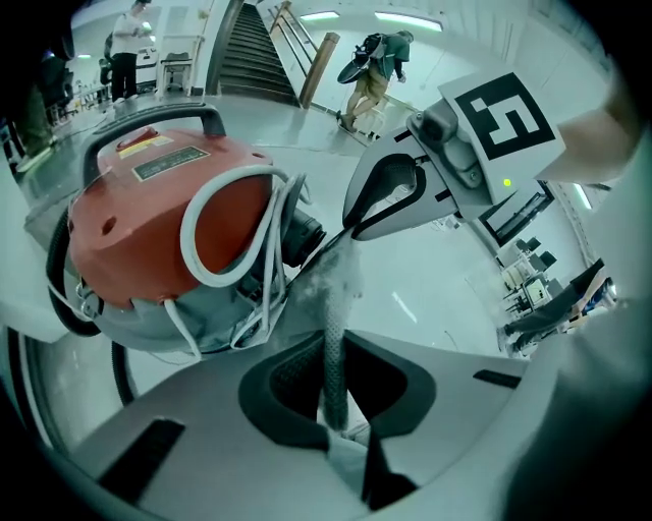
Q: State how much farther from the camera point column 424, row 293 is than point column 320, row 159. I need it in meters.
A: 0.152
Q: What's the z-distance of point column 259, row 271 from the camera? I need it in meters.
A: 0.151
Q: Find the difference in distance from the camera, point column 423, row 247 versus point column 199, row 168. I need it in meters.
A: 1.053
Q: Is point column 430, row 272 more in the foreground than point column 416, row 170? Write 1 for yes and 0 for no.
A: 0
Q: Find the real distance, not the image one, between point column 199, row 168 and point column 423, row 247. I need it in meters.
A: 1.364
